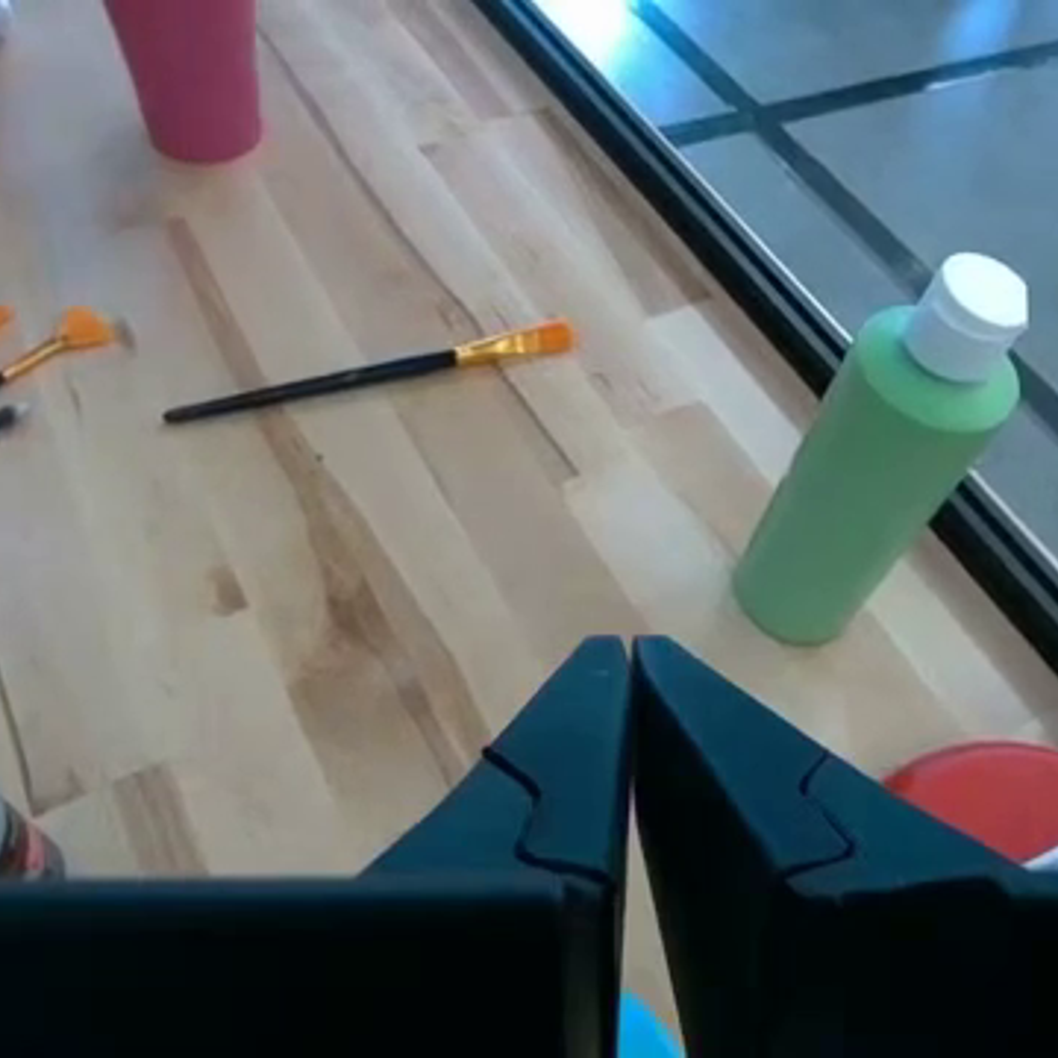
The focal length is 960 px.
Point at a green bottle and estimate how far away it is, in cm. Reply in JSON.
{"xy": [924, 392], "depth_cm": 26.8}
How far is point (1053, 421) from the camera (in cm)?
165.4
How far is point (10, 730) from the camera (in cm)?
32.1
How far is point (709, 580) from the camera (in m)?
0.388
